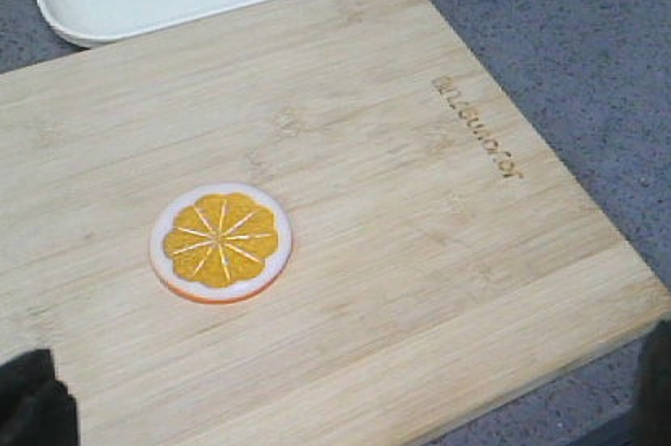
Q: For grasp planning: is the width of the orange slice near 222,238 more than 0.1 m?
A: Nope
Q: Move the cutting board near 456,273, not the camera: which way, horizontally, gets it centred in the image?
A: left
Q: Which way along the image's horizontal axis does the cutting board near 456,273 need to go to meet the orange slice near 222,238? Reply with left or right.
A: left
